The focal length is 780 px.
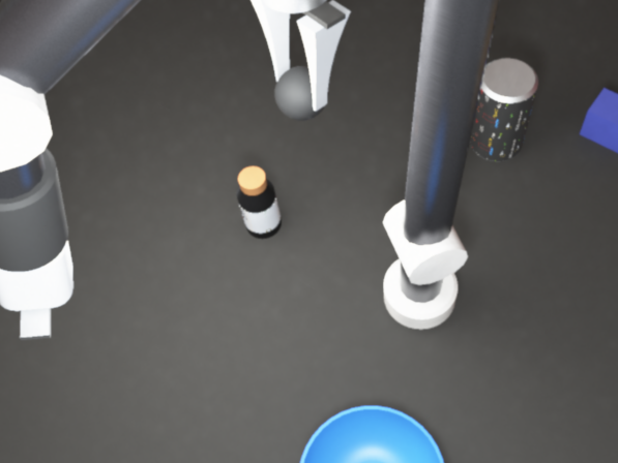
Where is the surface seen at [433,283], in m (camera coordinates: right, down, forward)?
(0.129, 0.054, 0.803)

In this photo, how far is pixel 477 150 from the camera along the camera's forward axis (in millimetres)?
961

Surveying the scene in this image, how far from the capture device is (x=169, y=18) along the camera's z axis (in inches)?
44.78

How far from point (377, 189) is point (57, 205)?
1.683 feet

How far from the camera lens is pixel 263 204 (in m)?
0.876

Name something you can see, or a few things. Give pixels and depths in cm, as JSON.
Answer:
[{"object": "ball", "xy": [296, 94], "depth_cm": 79.4}, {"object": "bottle", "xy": [258, 204], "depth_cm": 87.4}, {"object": "can", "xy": [503, 109], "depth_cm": 87.2}, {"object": "block", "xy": [613, 121], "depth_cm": 92.3}]

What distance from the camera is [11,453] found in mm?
831

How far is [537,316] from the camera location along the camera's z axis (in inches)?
33.73

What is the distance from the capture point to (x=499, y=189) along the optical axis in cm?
94.4

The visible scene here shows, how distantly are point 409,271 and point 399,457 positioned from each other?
196mm

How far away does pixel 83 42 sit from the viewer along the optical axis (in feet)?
1.312

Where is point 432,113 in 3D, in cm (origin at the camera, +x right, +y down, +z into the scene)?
(9.1, -8.7, 56.9)

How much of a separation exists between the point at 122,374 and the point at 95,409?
0.046 m

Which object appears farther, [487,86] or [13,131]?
[487,86]

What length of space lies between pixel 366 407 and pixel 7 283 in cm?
37.5

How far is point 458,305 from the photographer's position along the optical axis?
0.872 meters
